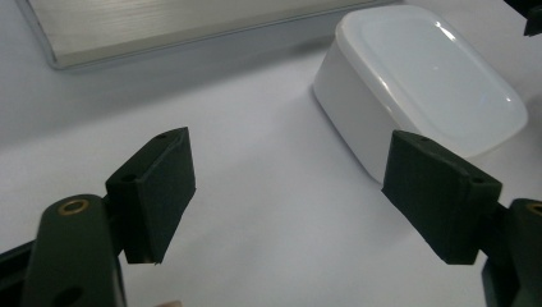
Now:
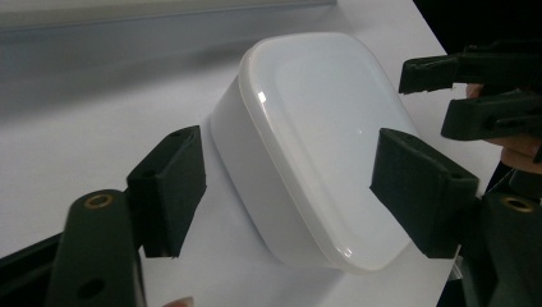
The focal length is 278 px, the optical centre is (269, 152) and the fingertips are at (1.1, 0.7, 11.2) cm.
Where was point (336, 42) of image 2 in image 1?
[407, 11]
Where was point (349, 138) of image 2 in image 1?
[427, 71]
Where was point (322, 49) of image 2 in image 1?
[396, 15]
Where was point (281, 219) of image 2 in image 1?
[378, 139]
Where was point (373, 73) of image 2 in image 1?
[443, 29]
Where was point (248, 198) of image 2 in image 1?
[348, 135]
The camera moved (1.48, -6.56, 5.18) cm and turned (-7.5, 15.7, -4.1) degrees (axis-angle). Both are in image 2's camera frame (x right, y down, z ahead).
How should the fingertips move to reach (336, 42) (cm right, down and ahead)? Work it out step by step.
Same point in image 1: (407, 11)
Lens distortion: small
With the camera's turn undone = (407, 11) rotated by (7.5, -15.7, 4.1) degrees = (338, -14)
Disparity in y = -14 - 42 = -56 px
Pixels from centre = -14 - 152 = -166 px
Depth = (focal length * move down - pixels from centre * move ahead) / disparity = (278 * (-6.56) - (-166) * 5.18) / (-56) = (-1823.68 - (-859.88)) / (-56) = -963.8 / (-56) = 17.2 cm
Right of the camera = (x - centre x) * depth / focal length = (336 - 269) * 17.2 / 278 = 4.1 cm
Down from the camera = (y - centre y) * depth / focal length = (42 - 152) * 17.2 / 278 = -6.8 cm
From the fingertips = (right, down, depth) - fingertips = (4.1, -6.8, 17.2) - (1.1, 0.7, 11.2) = (3.0, -7.5, 6.0) cm
Would closing now pinch that exact spot? no
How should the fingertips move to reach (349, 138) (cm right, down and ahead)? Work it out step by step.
Same point in image 1: (427, 71)
Lens distortion: small
With the camera's turn undone = (427, 71) rotated by (7.5, -15.7, 4.1) degrees = (348, 49)
Disparity in y = 49 - 138 = -89 px
Pixels from centre = 49 - 152 = -103 px
Depth = (focal length * move down - pixels from centre * move ahead) / disparity = (278 * (-6.56) - (-103) * 5.18) / (-89) = (-1823.68 - (-533.54)) / (-89) = -1290.14 / (-89) = 14.5 cm
Right of the camera = (x - centre x) * depth / focal length = (349 - 269) * 14.5 / 278 = 4.2 cm
Down from the camera = (y - centre y) * depth / focal length = (138 - 152) * 14.5 / 278 = -0.7 cm
From the fingertips = (right, down, depth) - fingertips = (4.2, -0.7, 14.5) - (1.1, 0.7, 11.2) = (3.1, -1.4, 3.3) cm
Would closing now pinch that exact spot? no
